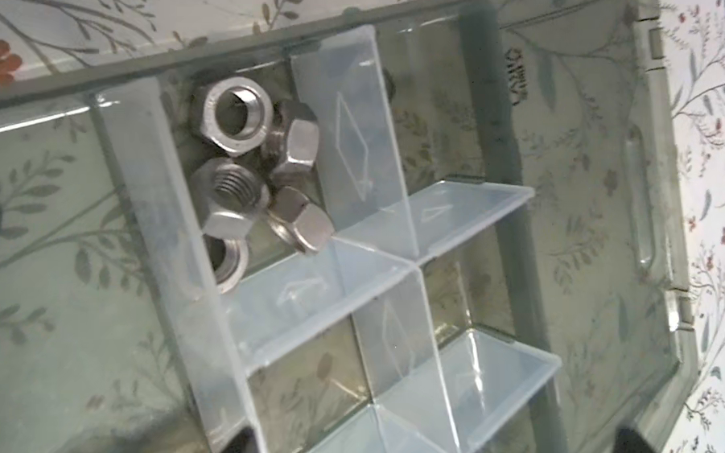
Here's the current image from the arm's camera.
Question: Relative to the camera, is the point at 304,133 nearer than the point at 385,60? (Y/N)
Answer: Y.

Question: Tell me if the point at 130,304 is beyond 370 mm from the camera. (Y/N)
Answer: N.

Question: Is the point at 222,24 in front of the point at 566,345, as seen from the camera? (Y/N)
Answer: Y.

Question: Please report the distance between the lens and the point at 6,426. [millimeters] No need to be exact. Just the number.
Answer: 177

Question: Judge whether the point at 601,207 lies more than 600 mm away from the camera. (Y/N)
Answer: N.

